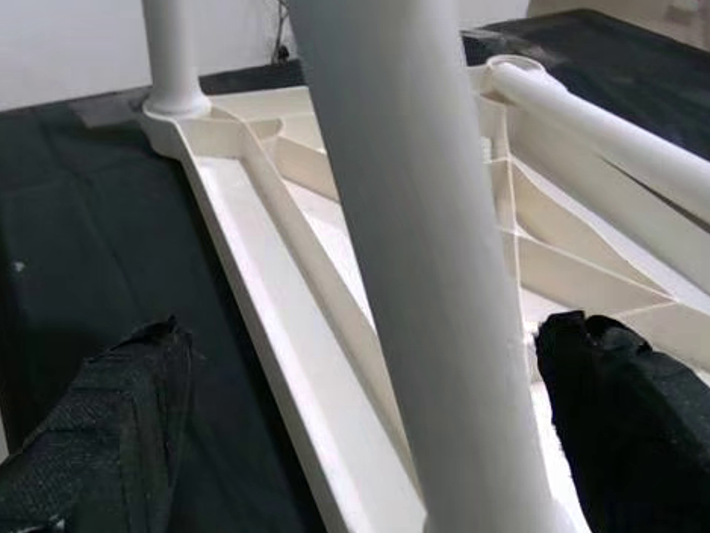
1. Range to the leg at [420, 270]? (Unit: centimeters) Leave out the unit. Write "None" for anything that's not in the picture.
13.1
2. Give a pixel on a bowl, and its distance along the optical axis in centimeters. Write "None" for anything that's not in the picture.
None
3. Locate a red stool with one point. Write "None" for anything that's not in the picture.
None
